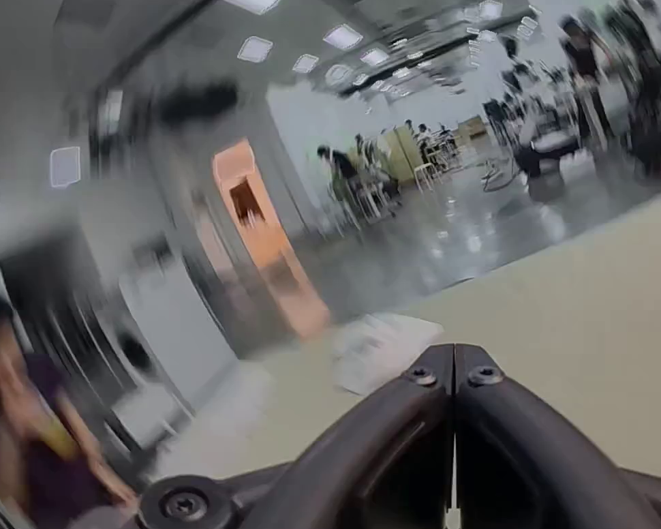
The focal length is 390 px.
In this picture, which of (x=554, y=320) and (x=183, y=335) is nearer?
(x=554, y=320)

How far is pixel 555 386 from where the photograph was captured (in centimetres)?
46.3

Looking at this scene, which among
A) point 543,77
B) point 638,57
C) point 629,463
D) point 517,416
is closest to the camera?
point 517,416

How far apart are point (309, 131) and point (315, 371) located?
577.5 cm

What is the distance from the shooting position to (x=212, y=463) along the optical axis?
31.75 inches

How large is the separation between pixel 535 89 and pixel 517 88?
7.81 inches

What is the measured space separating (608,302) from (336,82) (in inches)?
243.62

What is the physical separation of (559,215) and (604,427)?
2.288 meters

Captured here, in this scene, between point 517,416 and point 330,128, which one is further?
point 330,128

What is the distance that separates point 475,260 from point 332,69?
4775 millimetres

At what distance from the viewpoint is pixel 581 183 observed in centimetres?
252.2

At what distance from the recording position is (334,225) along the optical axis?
6.600 m

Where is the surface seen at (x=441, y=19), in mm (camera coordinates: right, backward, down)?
(1534, -4938, -3763)

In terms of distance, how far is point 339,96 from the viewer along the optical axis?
5983 mm

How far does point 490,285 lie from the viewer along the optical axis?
88.4 cm

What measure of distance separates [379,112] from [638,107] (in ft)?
14.678

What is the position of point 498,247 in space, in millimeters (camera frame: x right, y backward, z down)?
(1099, -2386, -93)

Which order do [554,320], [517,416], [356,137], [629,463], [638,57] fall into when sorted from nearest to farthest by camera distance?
[517,416], [629,463], [554,320], [638,57], [356,137]

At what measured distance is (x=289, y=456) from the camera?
0.705 metres

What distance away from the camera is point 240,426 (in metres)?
0.906

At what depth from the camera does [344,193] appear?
632.5 centimetres

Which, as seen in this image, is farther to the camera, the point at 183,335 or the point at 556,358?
the point at 183,335

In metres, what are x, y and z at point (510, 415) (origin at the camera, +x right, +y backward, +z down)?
(0.036, -0.075, 0.035)
